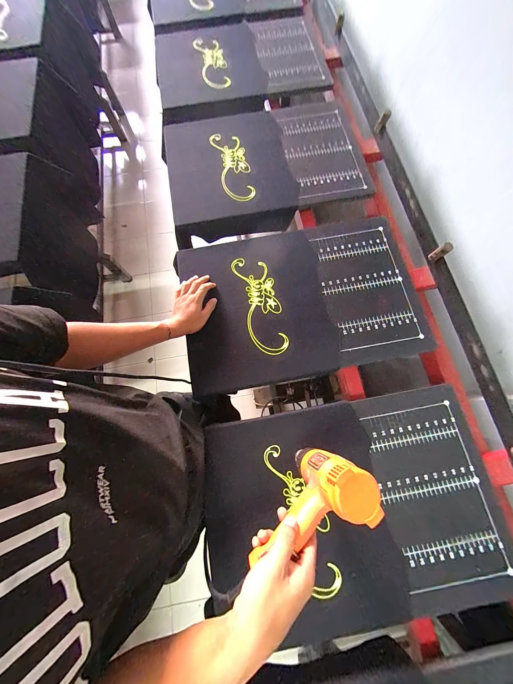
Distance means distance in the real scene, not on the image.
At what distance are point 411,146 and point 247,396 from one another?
4.277ft

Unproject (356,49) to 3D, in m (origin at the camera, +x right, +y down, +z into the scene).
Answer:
(0.356, -1.036, 0.821)

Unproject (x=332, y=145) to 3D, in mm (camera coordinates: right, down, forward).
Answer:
(243, -628, 742)

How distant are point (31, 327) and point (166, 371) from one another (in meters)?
1.287

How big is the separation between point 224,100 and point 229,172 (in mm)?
412

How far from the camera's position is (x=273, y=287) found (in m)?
0.620

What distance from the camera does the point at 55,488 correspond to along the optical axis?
0.643 feet

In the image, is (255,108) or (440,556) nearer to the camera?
(440,556)

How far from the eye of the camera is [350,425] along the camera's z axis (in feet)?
1.712

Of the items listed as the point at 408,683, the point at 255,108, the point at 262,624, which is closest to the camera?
the point at 262,624

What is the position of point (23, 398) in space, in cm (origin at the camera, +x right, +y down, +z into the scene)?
(-20.8, 5.0, 20.6)

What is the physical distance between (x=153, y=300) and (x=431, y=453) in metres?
1.753

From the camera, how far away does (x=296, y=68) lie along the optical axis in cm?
86.6

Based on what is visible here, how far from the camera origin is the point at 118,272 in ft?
5.100

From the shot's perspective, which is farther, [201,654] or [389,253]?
[389,253]

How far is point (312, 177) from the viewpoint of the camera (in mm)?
704

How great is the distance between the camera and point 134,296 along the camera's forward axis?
5.685ft

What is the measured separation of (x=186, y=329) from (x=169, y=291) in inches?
48.38

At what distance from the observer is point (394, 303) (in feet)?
1.937

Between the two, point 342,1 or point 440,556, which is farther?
point 342,1

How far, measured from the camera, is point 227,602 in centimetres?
27.9

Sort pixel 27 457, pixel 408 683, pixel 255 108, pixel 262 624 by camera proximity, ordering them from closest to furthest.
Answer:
pixel 27 457, pixel 262 624, pixel 408 683, pixel 255 108

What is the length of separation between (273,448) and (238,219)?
2.117 ft
